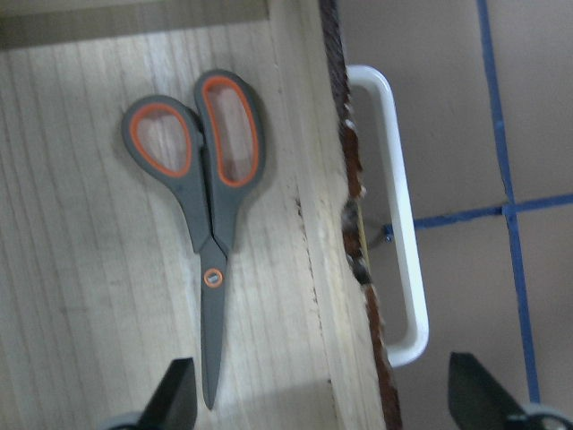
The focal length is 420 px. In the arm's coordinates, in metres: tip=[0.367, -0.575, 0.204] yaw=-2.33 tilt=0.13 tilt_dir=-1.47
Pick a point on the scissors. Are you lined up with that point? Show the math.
Scissors: at (209, 194)
Where the gripper would land: (294, 306)
Error right in the image ~ -0.050 m
Error up in the image ~ 0.070 m
Image right, in the arm's axes = (cos(yaw), sin(yaw)) = (cos(-2.33), sin(-2.33)) = (-0.688, -0.725)
Image up, in the arm's axes = (-sin(yaw), cos(yaw)) = (0.725, -0.688)
Move = error right * image right + error up * image up = -0.050 * (-0.688, -0.725) + 0.070 * (0.725, -0.688) = (0.085, -0.012) m
Goal = tip + move = (0.367, -0.575) + (0.085, -0.012) = (0.452, -0.587) m
Distance to move = sqrt(0.085**2 + (-0.012)**2) = 0.086 m
Lined up (within 0.02 m)? 0.086 >= 0.02, so no
